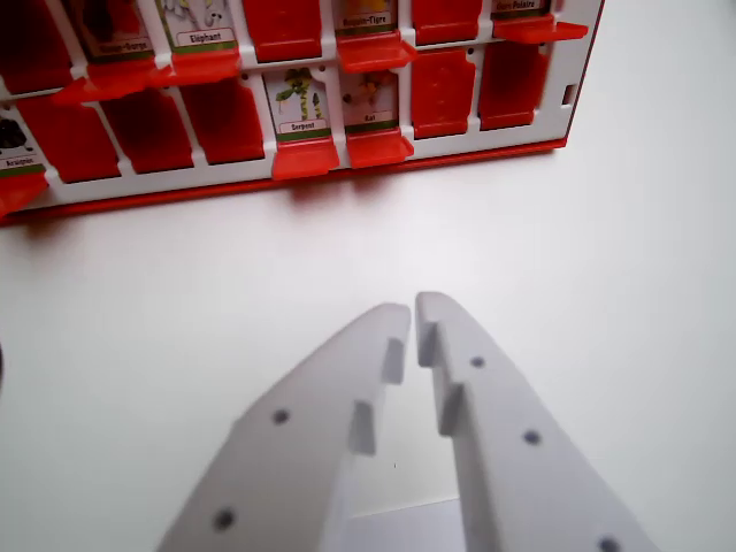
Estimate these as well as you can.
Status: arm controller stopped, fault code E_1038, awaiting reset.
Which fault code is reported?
The fault code reported is E_1038.
Give me the direct distance from the point at pixel (x=621, y=265) to pixel (x=35, y=362). [cm] A rough figure will do. Answer in JSON.
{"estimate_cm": 28}
Between pixel (x=104, y=139) and pixel (x=358, y=239), how far is it? [cm] A rough figure will do. Answer in JSON.
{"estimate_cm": 12}
So how far away from us is the point at pixel (x=621, y=265) in this picture? [cm] A rough figure will do. Answer in JSON.
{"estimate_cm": 20}
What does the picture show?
A light gripper with two pointed fingers is above a white surface, with a red and white game board holding animal cards at the top.
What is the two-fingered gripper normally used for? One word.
Grasping
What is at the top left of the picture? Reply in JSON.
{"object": "game board"}
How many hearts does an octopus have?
Three hearts
Pixel (x=607, y=444) and pixel (x=354, y=61): which of them is farther from the lens? Answer in JSON.
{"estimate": "pixel (x=607, y=444)"}
